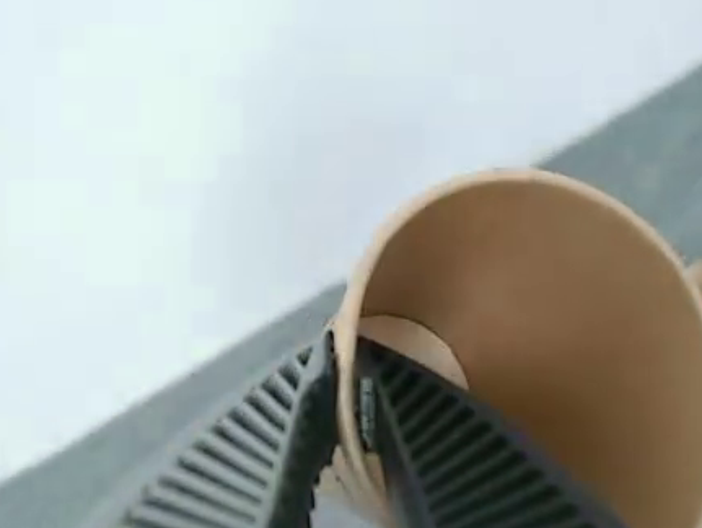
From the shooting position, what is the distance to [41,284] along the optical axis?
44.6 cm

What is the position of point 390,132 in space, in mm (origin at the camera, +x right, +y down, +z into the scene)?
(27, -89, 496)

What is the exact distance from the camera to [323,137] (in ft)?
1.555

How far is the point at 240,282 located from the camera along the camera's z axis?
1.685ft

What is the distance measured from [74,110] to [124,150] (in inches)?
1.43

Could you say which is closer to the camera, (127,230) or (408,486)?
(408,486)

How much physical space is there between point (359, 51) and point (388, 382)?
36.1cm

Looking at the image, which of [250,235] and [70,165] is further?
[250,235]

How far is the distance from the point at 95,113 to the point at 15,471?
0.261 m

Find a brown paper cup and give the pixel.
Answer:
[562, 331]

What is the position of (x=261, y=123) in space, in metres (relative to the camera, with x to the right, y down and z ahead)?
(-0.054, -0.086, 0.447)

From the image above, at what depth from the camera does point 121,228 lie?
0.447 m

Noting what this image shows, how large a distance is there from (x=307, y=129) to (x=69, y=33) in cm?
14.9

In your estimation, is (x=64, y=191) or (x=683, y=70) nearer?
(x=64, y=191)

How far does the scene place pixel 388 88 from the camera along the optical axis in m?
0.473

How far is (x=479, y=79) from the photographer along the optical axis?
19.81 inches

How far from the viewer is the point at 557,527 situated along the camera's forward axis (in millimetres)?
85

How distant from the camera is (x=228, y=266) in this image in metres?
0.501
